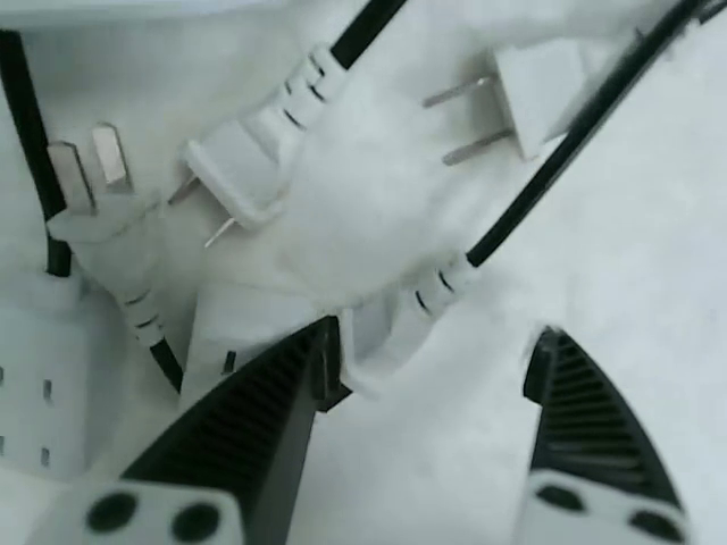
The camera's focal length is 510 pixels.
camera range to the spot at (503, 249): 0.130 meters
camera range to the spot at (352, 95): 0.116 meters
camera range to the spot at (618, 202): 0.122 meters
